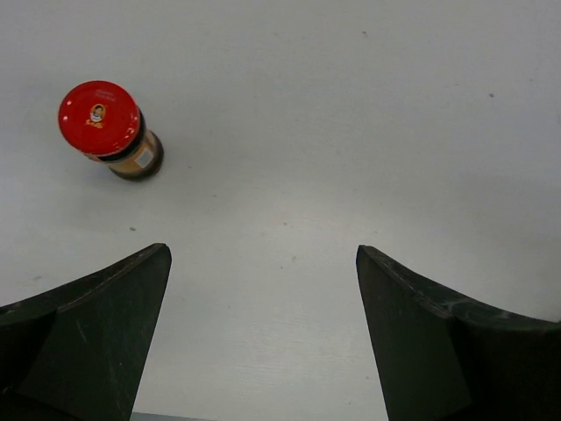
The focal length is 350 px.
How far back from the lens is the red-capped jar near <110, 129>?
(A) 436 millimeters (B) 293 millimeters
(B) 293 millimeters
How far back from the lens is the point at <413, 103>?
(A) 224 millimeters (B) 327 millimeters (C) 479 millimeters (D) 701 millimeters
(C) 479 millimeters
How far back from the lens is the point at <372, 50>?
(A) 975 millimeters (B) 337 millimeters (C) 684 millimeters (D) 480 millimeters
(D) 480 millimeters
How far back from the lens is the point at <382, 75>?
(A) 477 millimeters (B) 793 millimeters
(A) 477 millimeters
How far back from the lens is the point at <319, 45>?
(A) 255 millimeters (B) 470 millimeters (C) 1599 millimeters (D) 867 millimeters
(B) 470 millimeters
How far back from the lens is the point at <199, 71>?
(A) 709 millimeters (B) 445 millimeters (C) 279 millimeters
(B) 445 millimeters
